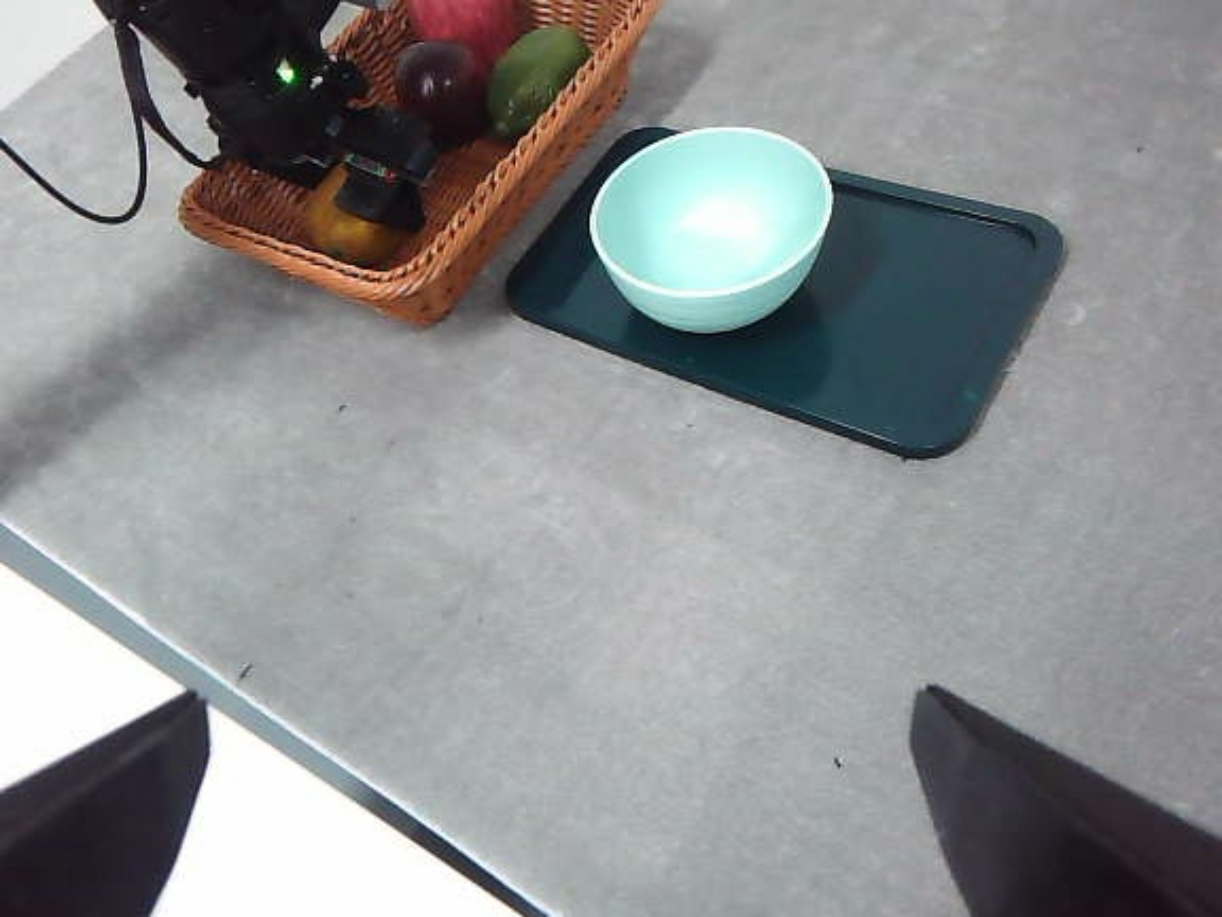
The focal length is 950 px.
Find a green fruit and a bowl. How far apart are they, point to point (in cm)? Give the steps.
Green fruit: at (535, 68), depth ≈ 57.9 cm
Bowl: at (709, 221), depth ≈ 53.3 cm
Gap across the image ≈ 14.3 cm
Depth gap = 57.9 − 53.3 = 4.6 cm
Distance = √(gap across the image² + depth gap²) = √(14.3² + 4.6²) = 15.0 cm
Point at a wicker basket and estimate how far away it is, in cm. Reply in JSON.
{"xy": [489, 183], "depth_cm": 52.8}
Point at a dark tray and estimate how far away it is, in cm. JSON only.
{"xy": [898, 334], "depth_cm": 48.8}
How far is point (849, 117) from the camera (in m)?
0.59
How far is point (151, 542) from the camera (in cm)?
50.9
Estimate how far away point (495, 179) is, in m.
0.53
